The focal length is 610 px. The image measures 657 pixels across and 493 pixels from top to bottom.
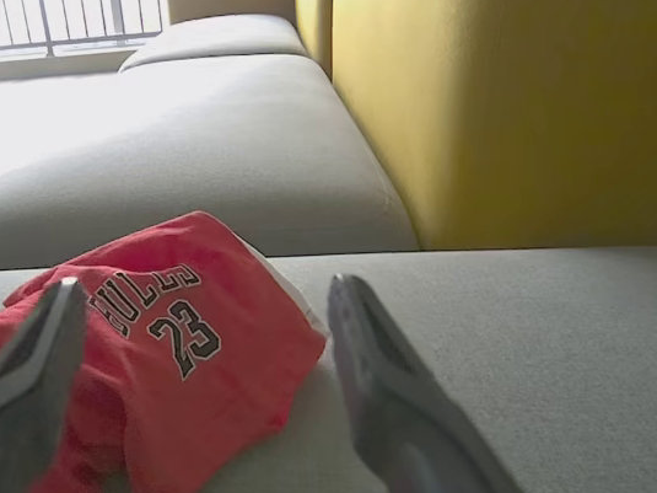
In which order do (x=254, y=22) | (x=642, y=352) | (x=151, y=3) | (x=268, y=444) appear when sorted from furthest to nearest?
(x=151, y=3), (x=254, y=22), (x=642, y=352), (x=268, y=444)

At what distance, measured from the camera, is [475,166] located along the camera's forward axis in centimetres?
58.6

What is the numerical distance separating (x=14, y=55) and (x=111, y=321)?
3445 millimetres

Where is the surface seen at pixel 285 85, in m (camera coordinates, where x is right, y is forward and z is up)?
(-0.076, 1.109, 0.295)

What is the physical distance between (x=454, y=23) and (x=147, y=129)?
1.615ft

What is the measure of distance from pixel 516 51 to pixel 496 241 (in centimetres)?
17.5

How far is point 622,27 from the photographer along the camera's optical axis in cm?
50.4

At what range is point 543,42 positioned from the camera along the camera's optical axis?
51.7 centimetres

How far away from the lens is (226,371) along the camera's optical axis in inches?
10.94

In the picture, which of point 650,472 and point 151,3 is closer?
point 650,472

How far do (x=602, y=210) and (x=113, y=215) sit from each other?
1.533 feet

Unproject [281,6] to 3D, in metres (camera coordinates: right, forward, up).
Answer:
(-0.170, 2.304, 0.924)

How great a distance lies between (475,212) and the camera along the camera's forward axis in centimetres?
60.7

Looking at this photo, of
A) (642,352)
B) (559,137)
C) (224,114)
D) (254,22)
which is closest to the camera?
(642,352)

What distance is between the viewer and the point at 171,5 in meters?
2.376

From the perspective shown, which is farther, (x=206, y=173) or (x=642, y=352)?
(x=206, y=173)

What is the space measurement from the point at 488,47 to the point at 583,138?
0.353 ft

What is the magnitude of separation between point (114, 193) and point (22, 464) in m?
0.629

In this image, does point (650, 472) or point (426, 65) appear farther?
point (426, 65)

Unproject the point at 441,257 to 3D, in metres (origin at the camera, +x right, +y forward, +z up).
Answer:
(0.084, 0.499, -0.008)

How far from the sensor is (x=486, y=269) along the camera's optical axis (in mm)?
477

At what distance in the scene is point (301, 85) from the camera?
44.42 inches

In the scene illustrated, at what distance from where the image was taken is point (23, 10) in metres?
3.010
